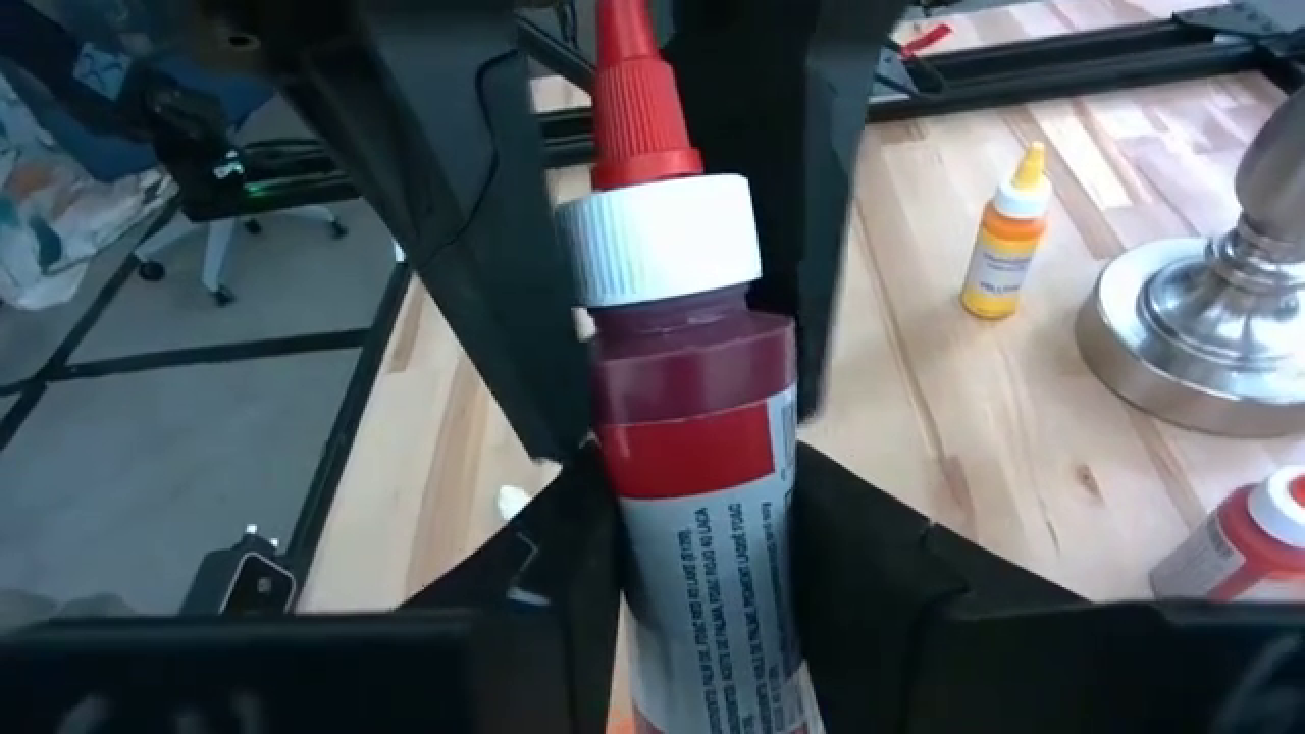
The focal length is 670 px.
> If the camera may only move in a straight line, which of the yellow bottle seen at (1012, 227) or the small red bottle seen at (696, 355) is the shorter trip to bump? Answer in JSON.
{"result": "the small red bottle"}
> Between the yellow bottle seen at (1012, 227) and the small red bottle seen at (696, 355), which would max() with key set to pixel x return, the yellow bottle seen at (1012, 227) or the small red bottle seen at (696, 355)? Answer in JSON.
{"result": "the yellow bottle"}
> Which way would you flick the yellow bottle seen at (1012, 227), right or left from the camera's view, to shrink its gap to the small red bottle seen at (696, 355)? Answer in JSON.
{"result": "left"}
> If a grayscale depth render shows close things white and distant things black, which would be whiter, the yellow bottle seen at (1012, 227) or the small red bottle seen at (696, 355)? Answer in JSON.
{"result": "the small red bottle"}
